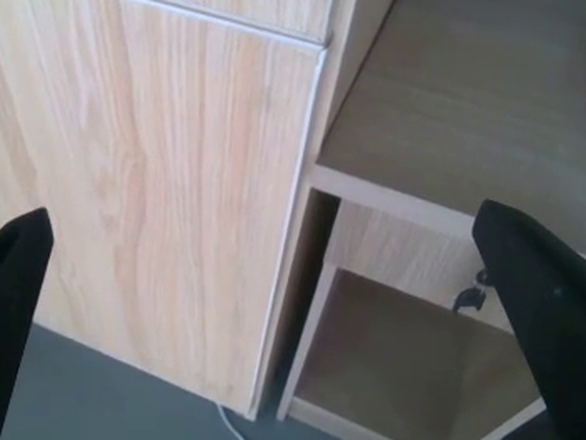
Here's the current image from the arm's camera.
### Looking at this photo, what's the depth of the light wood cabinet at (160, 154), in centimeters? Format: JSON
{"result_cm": 49.3}

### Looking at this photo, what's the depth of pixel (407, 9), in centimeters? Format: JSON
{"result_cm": 60.3}

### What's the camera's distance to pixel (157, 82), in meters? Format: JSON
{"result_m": 0.433}

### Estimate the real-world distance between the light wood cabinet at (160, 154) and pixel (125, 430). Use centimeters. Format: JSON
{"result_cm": 62.7}

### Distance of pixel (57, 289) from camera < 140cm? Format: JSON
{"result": true}

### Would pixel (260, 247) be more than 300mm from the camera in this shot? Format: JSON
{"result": true}

